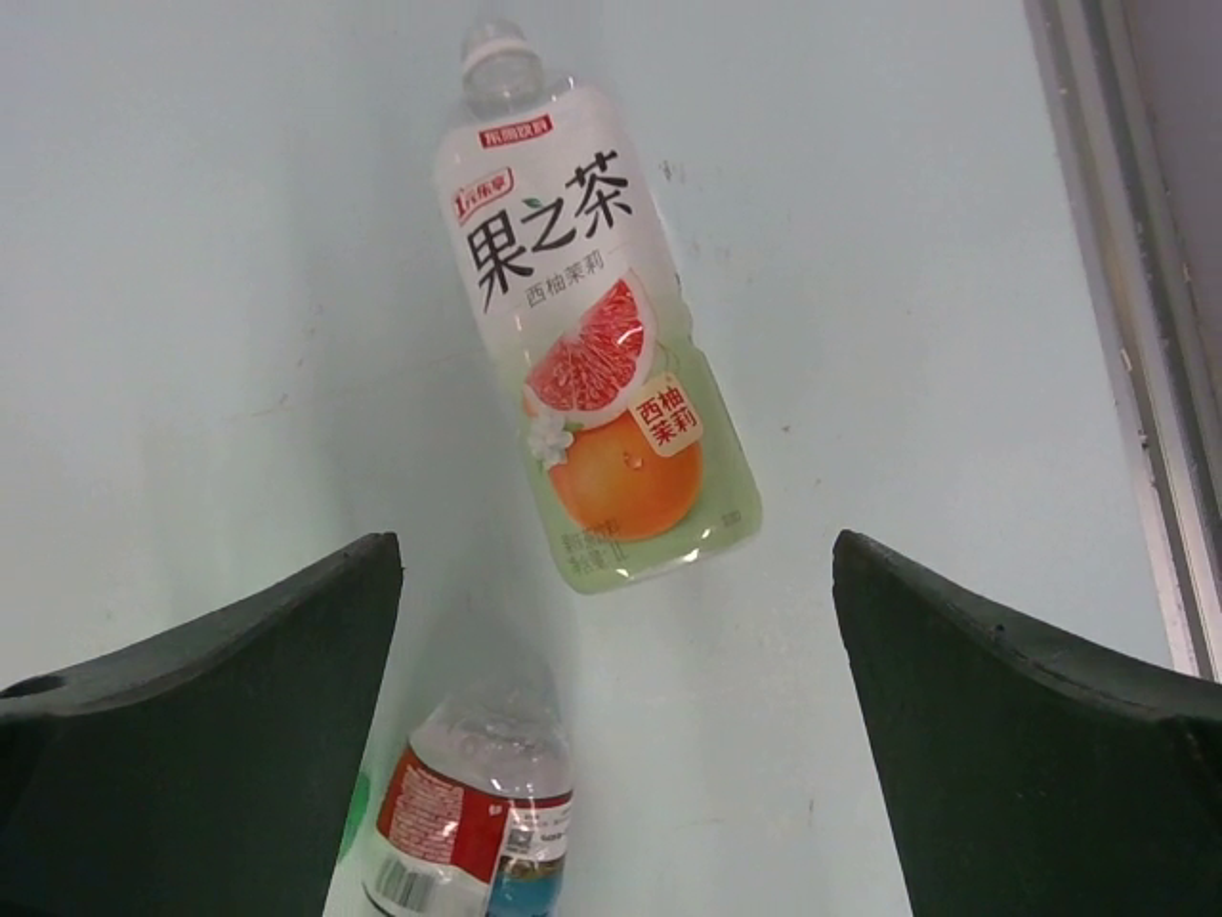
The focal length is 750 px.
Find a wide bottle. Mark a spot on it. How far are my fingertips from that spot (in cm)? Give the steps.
Where the fingertips would meet: pixel (613, 547), depth ≈ 14.9 cm
Wide bottle: pixel (594, 325), depth ≈ 25.5 cm
Ahead = object depth − fingertip depth = 25.5 − 14.9 = 10.6 cm
Right of the fingertips ≈ -0.7 cm
Down from the fingertips ≈ -6.4 cm
Straight-line distance = √(ahead² + right² + down²) = √(10.6² + (-0.7)² + (-6.4)²) = 12.4 cm
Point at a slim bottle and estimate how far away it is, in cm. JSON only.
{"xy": [468, 803], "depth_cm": 28.0}
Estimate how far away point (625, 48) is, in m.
0.344
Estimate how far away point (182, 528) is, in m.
0.342
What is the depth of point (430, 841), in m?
0.286
